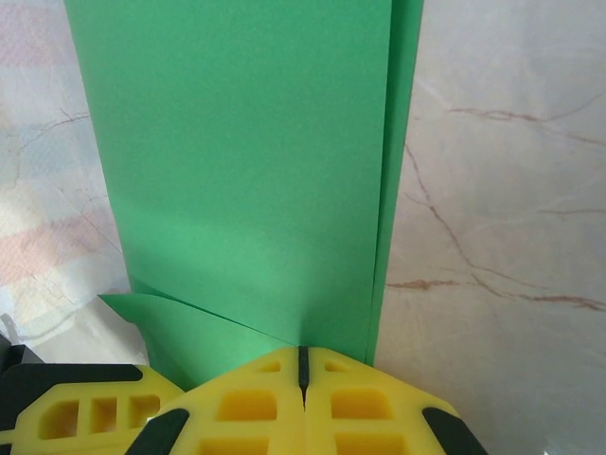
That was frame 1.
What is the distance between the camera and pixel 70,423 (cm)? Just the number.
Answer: 11.6
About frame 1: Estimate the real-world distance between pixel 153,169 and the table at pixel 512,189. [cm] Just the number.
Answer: 8.9
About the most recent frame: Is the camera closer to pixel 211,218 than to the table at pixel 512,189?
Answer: No
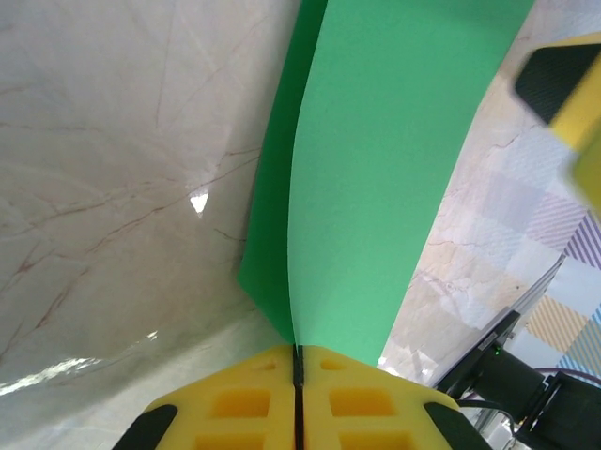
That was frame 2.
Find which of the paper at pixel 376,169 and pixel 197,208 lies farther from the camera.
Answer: paper at pixel 376,169
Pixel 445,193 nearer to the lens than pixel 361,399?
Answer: No
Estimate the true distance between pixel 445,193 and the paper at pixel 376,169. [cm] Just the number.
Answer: 6.3
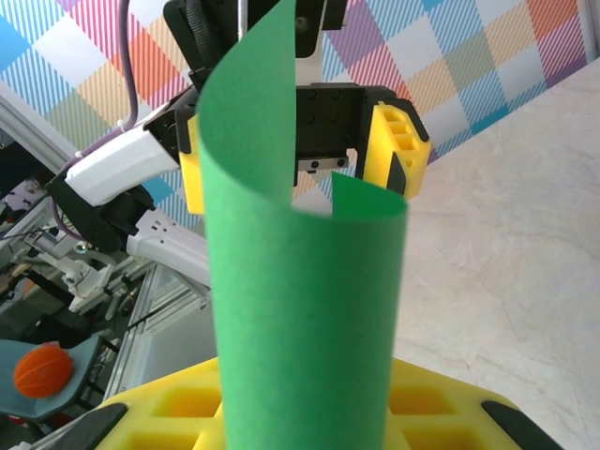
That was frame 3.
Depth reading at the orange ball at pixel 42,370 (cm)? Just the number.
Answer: 171.9
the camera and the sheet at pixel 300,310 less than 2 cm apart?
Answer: No
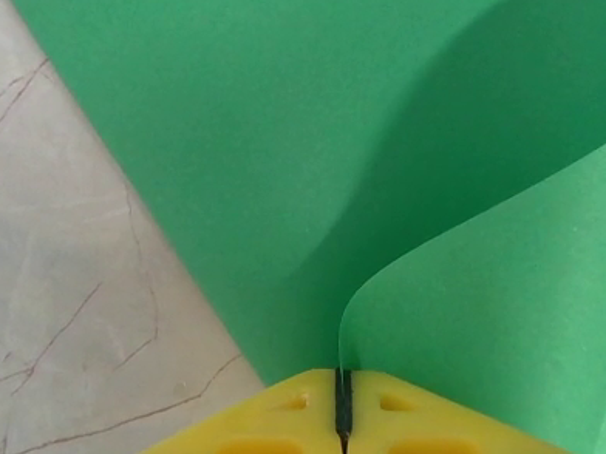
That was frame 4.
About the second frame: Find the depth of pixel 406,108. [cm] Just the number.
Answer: 10.4
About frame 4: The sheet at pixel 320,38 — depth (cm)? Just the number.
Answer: 9.1
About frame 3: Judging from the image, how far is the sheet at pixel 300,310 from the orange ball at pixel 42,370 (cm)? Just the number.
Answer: 216.5
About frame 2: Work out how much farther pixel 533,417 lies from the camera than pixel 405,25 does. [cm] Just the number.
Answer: 28.2
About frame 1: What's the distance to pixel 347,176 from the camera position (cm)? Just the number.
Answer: 6.8
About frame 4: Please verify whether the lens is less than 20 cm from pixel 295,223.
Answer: Yes
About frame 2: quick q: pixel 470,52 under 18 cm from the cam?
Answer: Yes
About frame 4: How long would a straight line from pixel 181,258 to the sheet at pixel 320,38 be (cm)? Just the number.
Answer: 4.0
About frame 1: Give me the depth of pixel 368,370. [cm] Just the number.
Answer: 7.6
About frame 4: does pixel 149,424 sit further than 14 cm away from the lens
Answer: No
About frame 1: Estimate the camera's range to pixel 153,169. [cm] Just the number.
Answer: 10.4
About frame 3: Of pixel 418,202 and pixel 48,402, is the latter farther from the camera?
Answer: Yes
